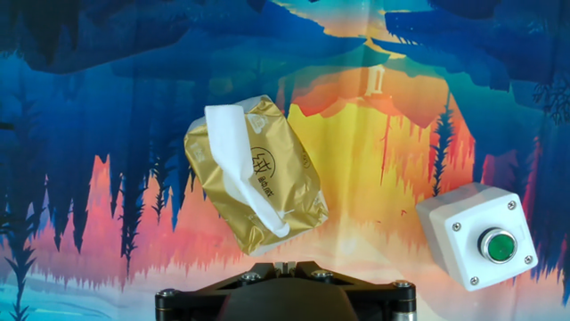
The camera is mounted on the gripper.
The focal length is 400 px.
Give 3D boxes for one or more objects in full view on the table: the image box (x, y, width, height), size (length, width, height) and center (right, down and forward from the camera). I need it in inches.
- gold tissue pack: [184, 96, 144, 160], [5.2, 3.8, 3.5], [-1.0, 0.5, 14.3] in

